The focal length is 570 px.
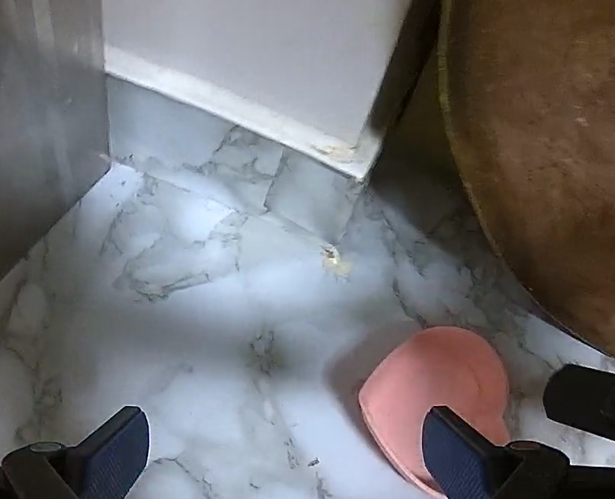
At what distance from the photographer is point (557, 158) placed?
0.193 meters

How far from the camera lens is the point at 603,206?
204 mm

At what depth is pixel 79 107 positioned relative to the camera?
0.774ft

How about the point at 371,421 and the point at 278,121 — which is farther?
the point at 278,121

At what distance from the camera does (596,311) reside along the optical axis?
25.5cm

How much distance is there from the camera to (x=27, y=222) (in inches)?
9.26

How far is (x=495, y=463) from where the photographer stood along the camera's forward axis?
105 mm

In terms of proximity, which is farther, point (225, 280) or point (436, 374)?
point (225, 280)

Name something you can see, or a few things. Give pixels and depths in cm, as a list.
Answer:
- cleaver (4, 39): 17.3 cm

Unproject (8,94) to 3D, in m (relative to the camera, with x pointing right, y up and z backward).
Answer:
(-0.112, 0.060, -0.189)

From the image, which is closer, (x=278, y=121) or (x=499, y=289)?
(x=278, y=121)

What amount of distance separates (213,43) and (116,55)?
0.052 m

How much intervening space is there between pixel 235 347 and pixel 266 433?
0.131 ft

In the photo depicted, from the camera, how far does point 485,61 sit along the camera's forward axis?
172mm

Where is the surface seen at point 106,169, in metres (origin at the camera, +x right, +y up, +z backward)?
(-0.103, 0.042, -0.278)

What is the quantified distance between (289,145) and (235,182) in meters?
0.042

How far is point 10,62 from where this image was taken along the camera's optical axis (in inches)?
7.16

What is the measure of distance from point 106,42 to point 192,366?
15.1 cm
